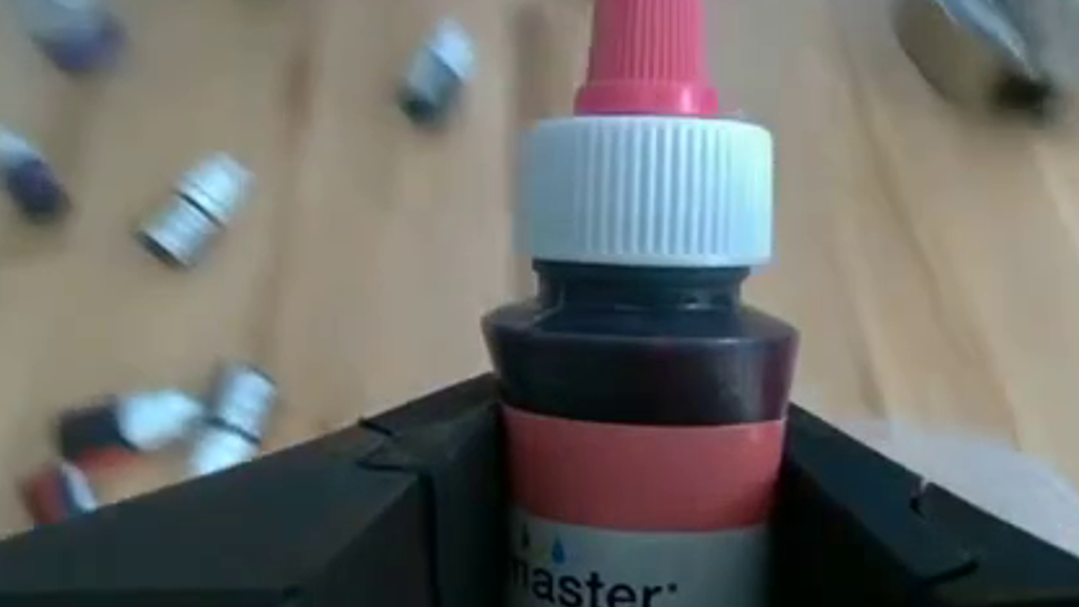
the white cap seen at (644,190) grasp width: 0.014 m
longest extent of the white cap seen at (644,190): 0.027 m
the white cap seen at (644,190) / the red-capped food coloring bottle seen at (644,367) distance: 0.017 m
